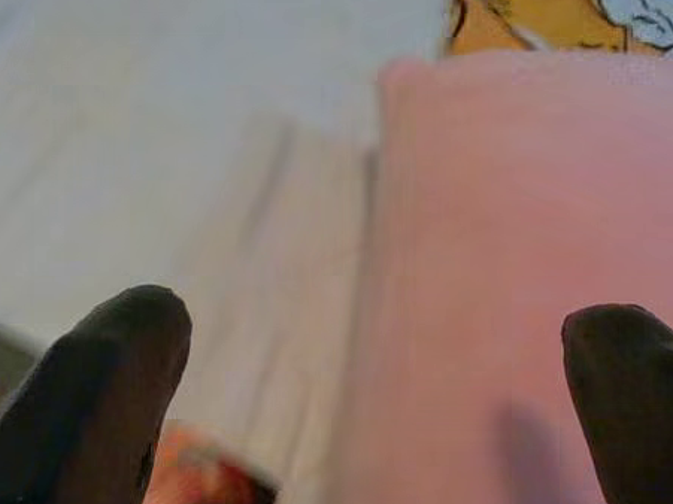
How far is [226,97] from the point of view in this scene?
1.194 ft

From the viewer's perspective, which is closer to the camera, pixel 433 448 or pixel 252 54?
pixel 433 448

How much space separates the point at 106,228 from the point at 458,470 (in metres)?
0.211

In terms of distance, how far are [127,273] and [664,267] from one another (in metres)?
0.214

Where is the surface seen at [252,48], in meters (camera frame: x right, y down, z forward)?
(-0.055, -0.134, 0.401)

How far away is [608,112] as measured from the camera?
0.239 metres

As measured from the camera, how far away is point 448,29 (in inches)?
18.92

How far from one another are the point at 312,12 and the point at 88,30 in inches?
6.30

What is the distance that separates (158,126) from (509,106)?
0.189 metres

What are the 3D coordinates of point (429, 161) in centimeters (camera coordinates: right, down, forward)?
(3.7, -3.6, 24.5)

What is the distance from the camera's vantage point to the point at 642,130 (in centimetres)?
22.9

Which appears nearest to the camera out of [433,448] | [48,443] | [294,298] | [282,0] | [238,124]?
[48,443]

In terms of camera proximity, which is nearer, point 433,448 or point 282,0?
point 433,448

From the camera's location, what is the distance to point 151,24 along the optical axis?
0.387 metres

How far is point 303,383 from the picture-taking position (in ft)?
0.877

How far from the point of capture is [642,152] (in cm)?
22.0

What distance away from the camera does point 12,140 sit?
0.987 feet

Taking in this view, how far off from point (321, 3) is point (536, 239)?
32.3cm

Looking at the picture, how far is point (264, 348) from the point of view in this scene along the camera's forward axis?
10.73 inches

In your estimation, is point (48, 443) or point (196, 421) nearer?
point (48, 443)

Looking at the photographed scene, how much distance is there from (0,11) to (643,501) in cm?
40.3

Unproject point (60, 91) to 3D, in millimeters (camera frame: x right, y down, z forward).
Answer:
(-151, -88, 330)

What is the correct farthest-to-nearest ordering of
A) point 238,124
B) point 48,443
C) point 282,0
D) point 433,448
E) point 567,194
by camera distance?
point 282,0
point 238,124
point 567,194
point 433,448
point 48,443
